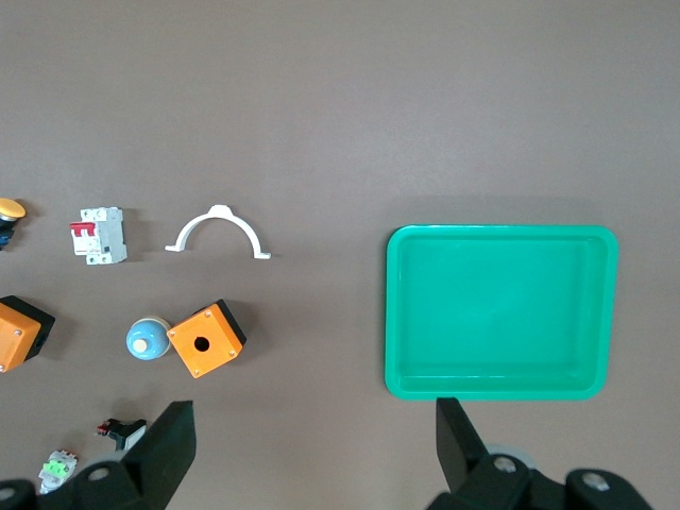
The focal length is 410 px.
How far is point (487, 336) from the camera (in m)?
0.630
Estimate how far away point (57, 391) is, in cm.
64.9
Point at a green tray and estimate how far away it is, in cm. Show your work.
Position in the image: (502, 308)
Edges: (386, 312), (612, 312)
Span in pixels = 612 - 386 = 226 px
Real span: about 32.8 cm
Distance from the camera = focal length * real span / span in pixels = 410 * 32.8 / 226 = 59.5 cm
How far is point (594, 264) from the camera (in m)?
0.603
